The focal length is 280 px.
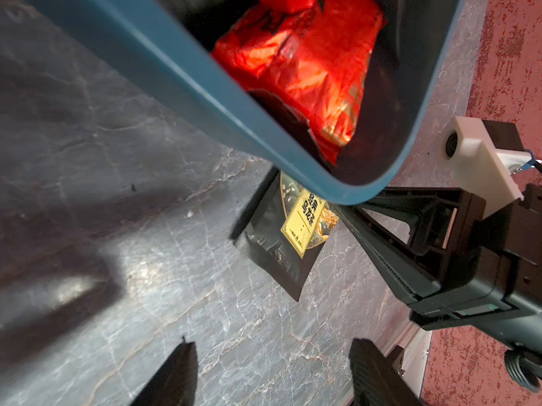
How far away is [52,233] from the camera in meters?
0.089

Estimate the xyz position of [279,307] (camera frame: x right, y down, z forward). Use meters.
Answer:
(0.006, 0.063, 0.184)

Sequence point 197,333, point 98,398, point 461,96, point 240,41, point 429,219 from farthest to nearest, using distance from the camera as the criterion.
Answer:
point 461,96, point 429,219, point 197,333, point 98,398, point 240,41

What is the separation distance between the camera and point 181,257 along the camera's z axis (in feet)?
0.405

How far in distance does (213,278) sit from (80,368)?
0.189ft

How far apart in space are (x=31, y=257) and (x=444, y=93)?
399 mm

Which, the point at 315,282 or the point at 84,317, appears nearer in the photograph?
the point at 84,317

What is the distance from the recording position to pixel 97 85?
88 mm

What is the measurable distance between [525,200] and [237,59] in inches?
6.17

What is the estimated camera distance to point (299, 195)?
0.540 ft

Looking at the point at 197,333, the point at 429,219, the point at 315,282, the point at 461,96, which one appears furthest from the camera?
the point at 461,96

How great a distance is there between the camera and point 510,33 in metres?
0.425

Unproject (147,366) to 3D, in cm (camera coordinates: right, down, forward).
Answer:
(-5.3, 6.5, 12.3)

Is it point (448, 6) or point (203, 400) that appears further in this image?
point (203, 400)

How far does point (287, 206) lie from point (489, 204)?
0.443 ft

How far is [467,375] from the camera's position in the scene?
0.550 metres

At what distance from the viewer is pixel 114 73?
91mm

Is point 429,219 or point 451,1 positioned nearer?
point 451,1

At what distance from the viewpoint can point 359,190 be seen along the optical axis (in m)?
0.084

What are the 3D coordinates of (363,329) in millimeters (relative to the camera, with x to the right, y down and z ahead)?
(97, 125, 298)

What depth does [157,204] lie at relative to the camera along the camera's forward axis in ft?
0.364

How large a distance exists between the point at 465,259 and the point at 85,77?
0.174m

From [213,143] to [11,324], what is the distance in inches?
3.43
